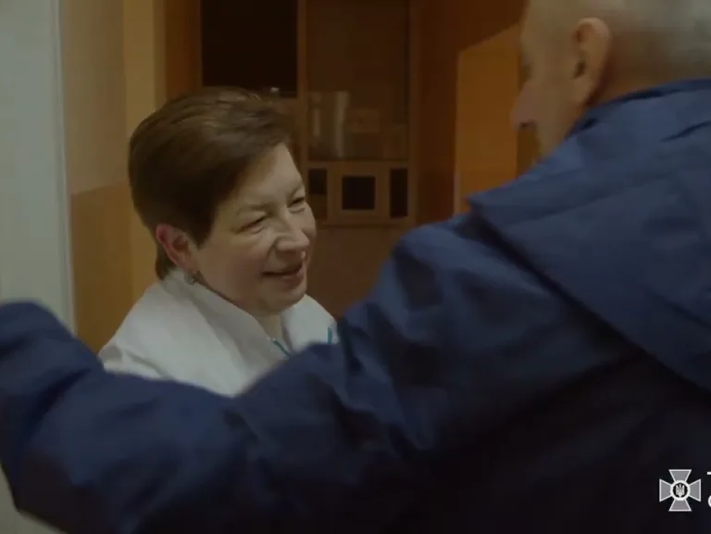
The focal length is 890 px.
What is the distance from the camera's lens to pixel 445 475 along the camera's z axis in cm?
57

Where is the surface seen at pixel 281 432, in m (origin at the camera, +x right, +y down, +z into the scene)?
(-0.04, 0.10, 0.54)

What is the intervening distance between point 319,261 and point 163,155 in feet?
8.97

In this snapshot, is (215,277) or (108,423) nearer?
(108,423)

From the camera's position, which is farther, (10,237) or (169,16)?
(169,16)

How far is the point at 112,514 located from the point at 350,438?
150 millimetres

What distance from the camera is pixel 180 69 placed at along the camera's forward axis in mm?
2757

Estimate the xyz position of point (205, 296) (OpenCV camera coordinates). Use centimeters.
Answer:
(-18, 3, 107)

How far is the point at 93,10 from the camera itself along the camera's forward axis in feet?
5.42

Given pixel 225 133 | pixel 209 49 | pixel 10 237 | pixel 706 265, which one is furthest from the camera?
pixel 209 49

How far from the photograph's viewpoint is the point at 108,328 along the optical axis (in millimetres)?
1823

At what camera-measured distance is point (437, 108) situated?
3.49m

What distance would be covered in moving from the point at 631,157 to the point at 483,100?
105 inches

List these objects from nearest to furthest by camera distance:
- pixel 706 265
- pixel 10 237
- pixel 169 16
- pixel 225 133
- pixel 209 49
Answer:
1. pixel 706 265
2. pixel 225 133
3. pixel 10 237
4. pixel 169 16
5. pixel 209 49

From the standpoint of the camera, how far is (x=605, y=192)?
0.54m

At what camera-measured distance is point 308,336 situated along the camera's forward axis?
1.19 metres

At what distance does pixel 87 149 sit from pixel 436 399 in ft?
4.00

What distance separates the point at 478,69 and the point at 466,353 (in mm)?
2720

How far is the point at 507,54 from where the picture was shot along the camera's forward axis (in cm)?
303

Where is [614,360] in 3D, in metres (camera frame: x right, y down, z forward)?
(0.16, 0.06, 0.53)

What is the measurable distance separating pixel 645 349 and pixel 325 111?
10.7ft

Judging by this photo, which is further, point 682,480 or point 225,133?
point 225,133

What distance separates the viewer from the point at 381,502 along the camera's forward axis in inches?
22.0
